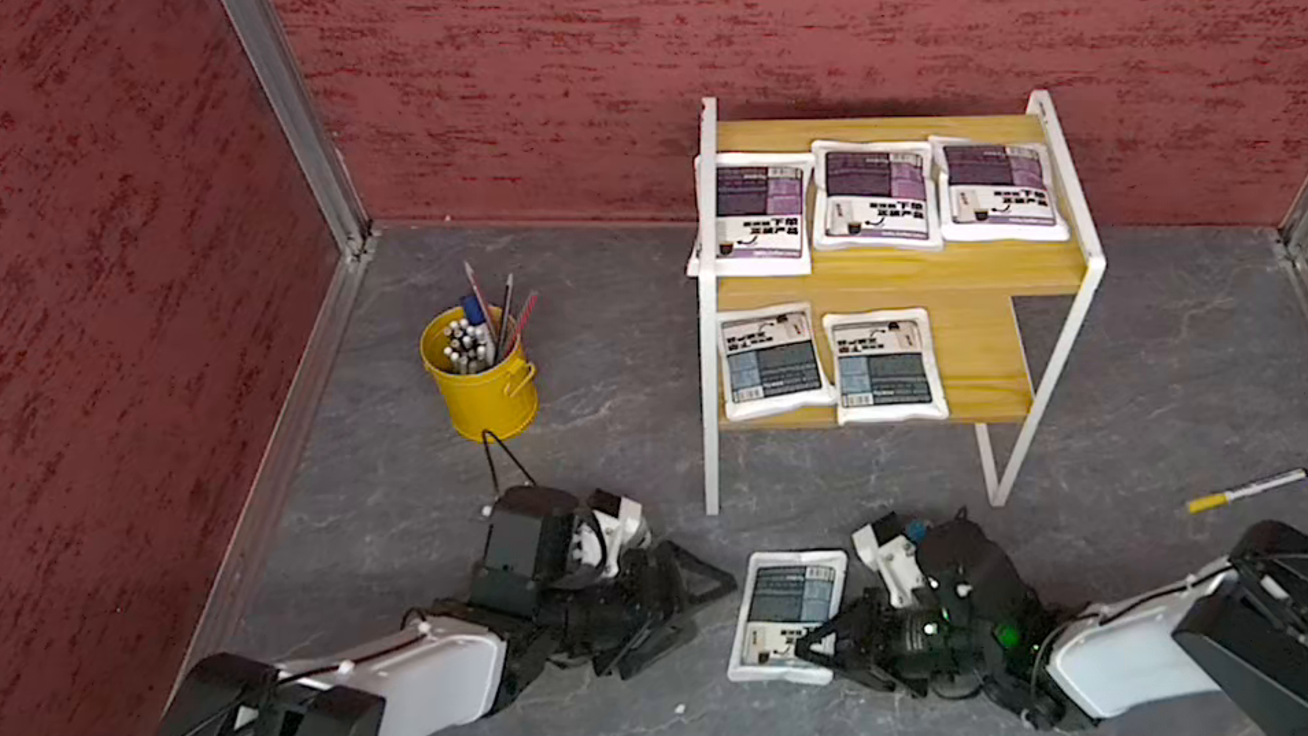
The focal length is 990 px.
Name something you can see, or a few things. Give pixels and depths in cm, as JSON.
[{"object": "purple coffee bag", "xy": [763, 198], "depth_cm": 77.0}, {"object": "pens in bucket", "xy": [483, 335], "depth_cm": 100.0}]
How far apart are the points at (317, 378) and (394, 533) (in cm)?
26.1
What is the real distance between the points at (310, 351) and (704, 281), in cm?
68.5
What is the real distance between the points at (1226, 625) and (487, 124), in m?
0.943
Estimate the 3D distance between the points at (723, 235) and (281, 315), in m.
0.651
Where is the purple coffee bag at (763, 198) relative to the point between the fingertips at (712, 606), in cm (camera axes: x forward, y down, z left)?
-10.7, -34.7, -4.7
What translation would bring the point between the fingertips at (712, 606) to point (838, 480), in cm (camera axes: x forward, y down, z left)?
13.7, -8.9, -11.9
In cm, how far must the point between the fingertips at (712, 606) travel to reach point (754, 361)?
22.0
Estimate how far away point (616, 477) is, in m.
1.016
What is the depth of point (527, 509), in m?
0.727
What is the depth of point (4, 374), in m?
0.714
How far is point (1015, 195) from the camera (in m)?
0.773
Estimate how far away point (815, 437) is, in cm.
103.8
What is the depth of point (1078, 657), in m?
0.657
